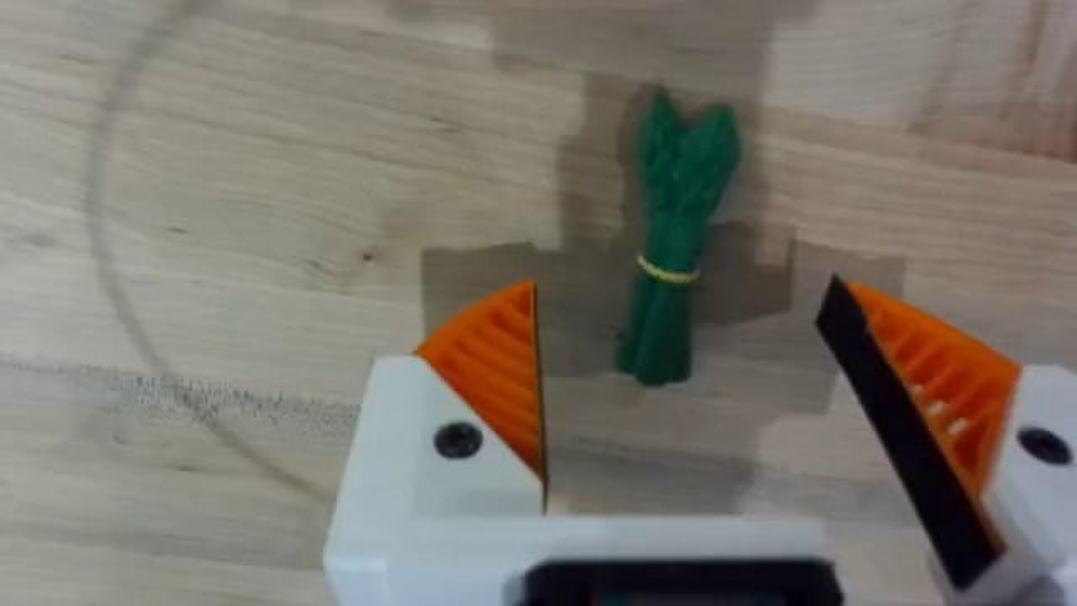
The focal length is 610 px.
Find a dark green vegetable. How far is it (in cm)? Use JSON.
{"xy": [677, 236], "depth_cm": 15.1}
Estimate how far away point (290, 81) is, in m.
0.14
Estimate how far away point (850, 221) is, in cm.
15.9
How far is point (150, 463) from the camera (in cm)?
19.5
